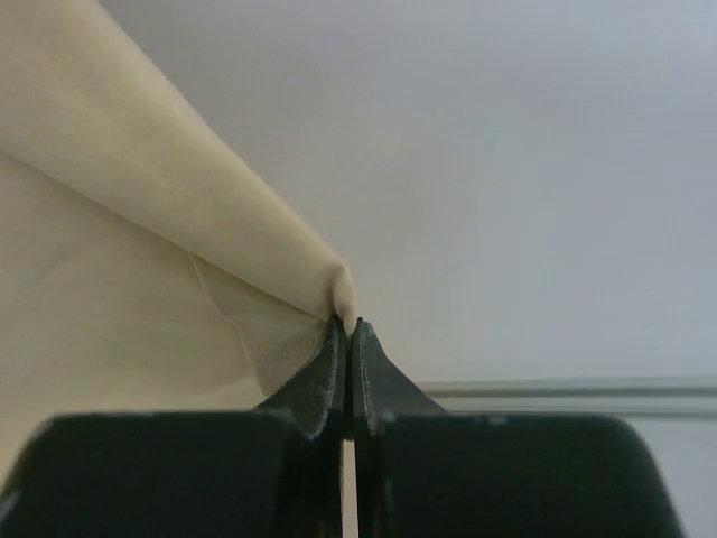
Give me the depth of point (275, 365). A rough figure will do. ~0.17 m
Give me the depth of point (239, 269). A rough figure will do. ~0.15 m
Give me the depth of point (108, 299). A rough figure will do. ~0.17 m
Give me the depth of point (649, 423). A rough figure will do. ~0.38 m
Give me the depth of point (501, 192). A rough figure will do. ~0.28 m
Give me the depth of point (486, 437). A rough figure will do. ~0.03 m
